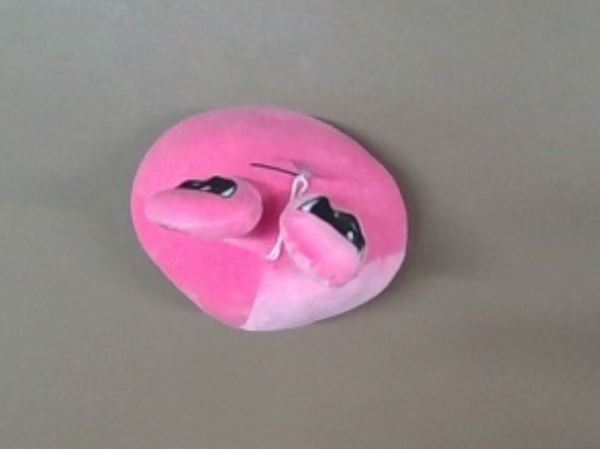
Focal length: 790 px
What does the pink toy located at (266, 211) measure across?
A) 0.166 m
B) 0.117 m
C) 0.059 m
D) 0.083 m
A
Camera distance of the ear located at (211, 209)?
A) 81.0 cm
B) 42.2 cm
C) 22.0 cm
B
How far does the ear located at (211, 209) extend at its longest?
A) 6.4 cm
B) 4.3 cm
A
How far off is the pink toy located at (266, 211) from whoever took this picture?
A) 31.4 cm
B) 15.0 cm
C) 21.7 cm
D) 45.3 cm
D
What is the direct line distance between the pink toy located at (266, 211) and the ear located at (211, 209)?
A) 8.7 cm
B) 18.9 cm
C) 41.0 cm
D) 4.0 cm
D
